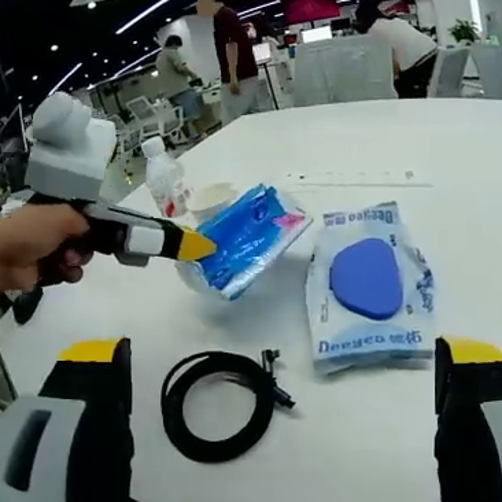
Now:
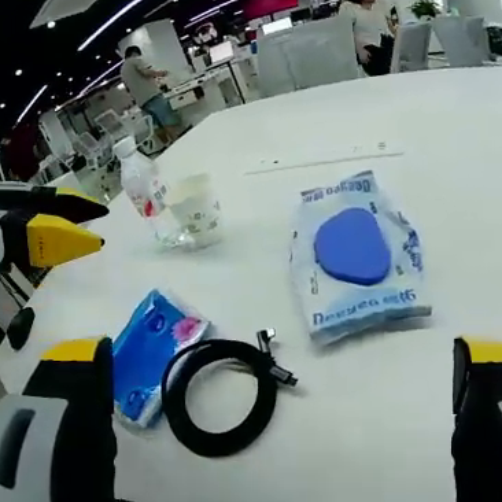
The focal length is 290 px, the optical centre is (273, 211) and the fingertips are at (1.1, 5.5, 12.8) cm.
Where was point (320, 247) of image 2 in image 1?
[335, 274]
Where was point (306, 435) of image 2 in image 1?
[300, 452]
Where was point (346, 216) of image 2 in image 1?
[365, 245]
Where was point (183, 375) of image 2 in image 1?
[183, 382]
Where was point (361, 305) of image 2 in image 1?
[367, 339]
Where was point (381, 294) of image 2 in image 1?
[389, 331]
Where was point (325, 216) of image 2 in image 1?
[345, 242]
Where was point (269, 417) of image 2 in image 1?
[263, 432]
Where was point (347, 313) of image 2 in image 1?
[352, 345]
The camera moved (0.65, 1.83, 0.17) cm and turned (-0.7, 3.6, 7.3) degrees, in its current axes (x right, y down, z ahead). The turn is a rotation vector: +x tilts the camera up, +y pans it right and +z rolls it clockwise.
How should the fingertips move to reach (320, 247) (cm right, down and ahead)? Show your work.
In image 1: (335, 274)
Lens distortion: too large to triangulate
Depth: about 31.7 cm
Right of the camera = (x - centre x) * depth / focal length = (320 - 273) * 31.7 / 290 = 5.1 cm
Down from the camera = (y - centre y) * depth / focal length = (247 - 211) * 31.7 / 290 = 3.9 cm
From the fingertips = (right, down, depth) - fingertips = (5.1, 3.9, 31.7) - (1.1, 5.5, 12.8) = (4.0, -1.6, 18.9) cm
Between the fingers? no
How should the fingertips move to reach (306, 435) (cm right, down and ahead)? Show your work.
In image 1: (300, 452)
Lens distortion: too large to triangulate
Depth: about 17.5 cm
Right of the camera: about 2.6 cm
Down from the camera: about 17.4 cm
From the fingertips = (right, down, depth) - fingertips = (2.6, 17.4, 17.5) - (1.1, 5.5, 12.8) = (1.5, 11.9, 4.7) cm
Between the fingers? no
